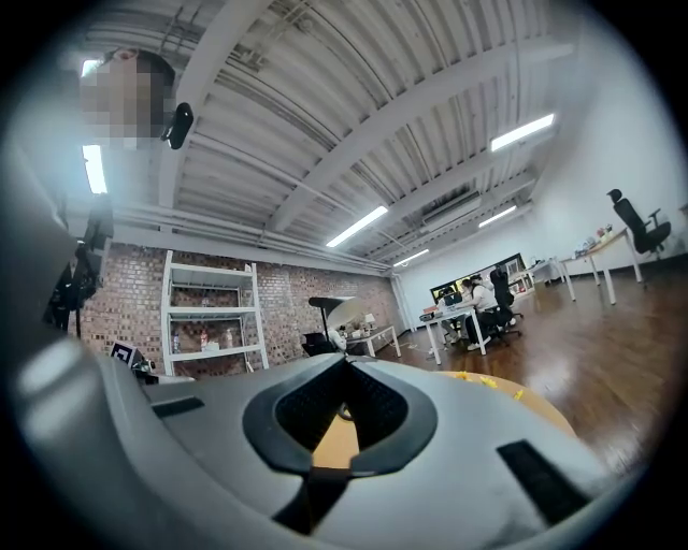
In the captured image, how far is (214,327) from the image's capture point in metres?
1.772

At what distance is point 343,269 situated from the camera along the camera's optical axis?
4.464 metres

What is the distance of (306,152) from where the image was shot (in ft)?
5.689

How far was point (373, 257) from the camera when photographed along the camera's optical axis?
17.679ft

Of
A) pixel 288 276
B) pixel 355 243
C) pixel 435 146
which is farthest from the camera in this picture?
pixel 355 243

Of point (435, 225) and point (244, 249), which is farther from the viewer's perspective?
point (435, 225)

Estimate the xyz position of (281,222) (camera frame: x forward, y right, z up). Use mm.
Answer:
(2378, -989, 766)

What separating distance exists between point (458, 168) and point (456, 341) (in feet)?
11.334

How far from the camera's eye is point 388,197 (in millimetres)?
2980

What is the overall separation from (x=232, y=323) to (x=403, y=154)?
11.511 feet

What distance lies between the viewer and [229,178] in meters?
1.704

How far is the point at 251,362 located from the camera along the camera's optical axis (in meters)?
1.926

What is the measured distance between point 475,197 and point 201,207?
17.527ft

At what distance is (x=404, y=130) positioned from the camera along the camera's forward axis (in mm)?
1672

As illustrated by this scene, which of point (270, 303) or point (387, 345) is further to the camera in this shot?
point (387, 345)

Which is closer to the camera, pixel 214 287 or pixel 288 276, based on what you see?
pixel 214 287

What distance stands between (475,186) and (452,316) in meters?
3.193

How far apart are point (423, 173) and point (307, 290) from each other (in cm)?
314.1

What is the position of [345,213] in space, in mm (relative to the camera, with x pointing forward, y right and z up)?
(3122, 16, 1171)

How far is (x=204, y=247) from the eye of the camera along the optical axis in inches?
77.56

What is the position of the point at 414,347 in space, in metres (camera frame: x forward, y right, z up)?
(3.571, 1.688, -1.834)

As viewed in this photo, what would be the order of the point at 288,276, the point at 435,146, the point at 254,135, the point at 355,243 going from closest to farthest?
1. the point at 254,135
2. the point at 435,146
3. the point at 288,276
4. the point at 355,243

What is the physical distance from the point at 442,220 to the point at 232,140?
427.2cm
